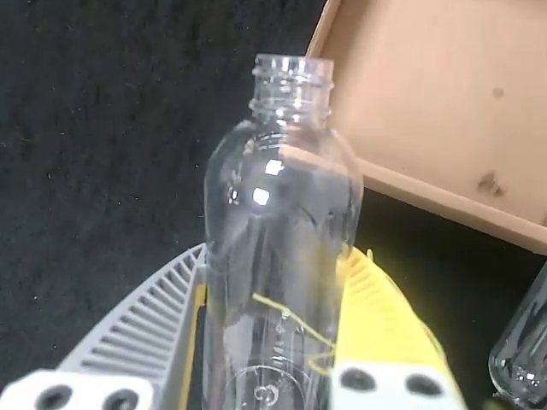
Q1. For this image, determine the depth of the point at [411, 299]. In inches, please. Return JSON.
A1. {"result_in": 8.6}

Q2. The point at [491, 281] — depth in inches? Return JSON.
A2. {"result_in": 8.6}

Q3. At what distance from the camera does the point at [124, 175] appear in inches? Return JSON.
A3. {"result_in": 9.3}

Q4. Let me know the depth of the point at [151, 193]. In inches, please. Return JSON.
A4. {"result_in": 9.2}

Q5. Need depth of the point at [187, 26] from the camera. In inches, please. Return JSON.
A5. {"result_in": 9.4}

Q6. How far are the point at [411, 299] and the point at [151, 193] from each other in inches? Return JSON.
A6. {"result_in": 6.4}

